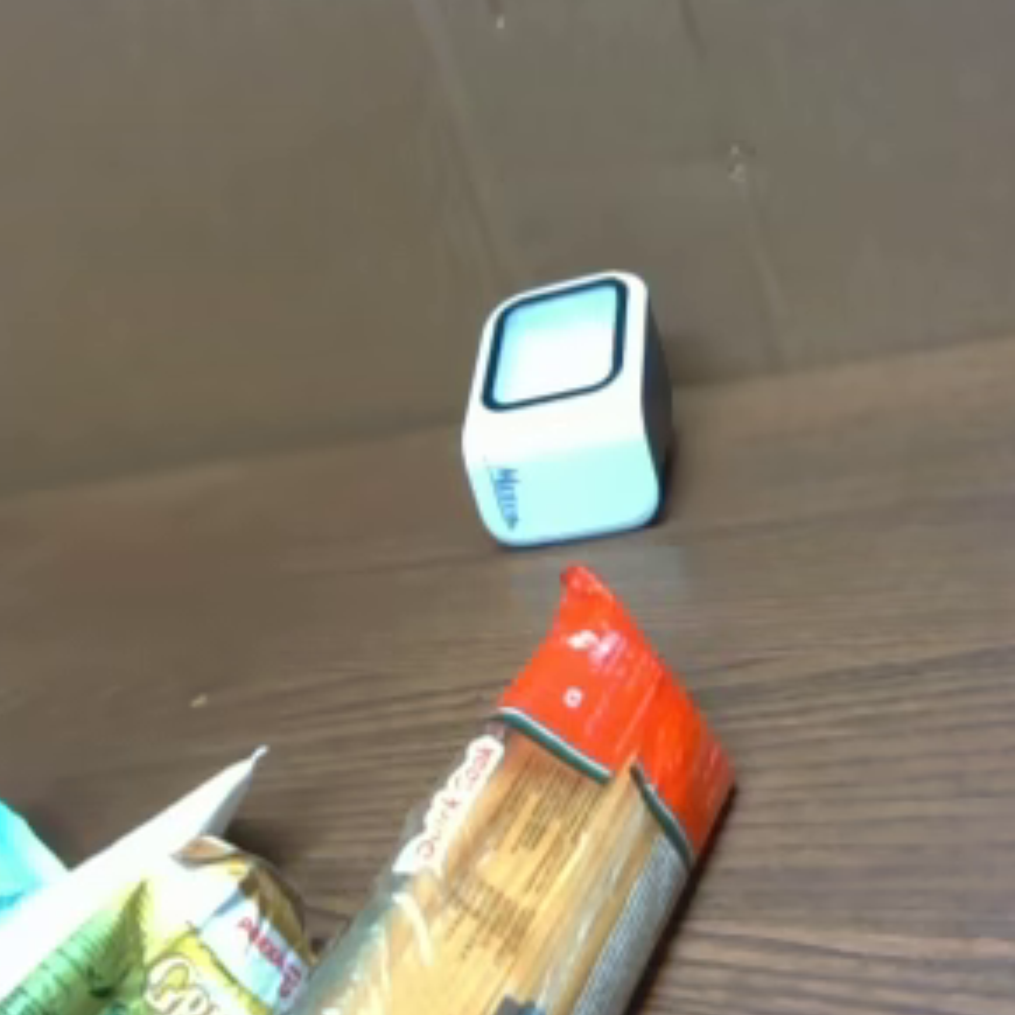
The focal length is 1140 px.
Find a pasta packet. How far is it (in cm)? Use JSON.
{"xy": [477, 978], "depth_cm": 27.2}
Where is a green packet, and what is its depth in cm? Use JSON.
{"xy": [120, 988], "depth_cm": 31.3}
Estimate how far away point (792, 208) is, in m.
0.593
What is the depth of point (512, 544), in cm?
55.5
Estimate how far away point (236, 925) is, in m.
0.327
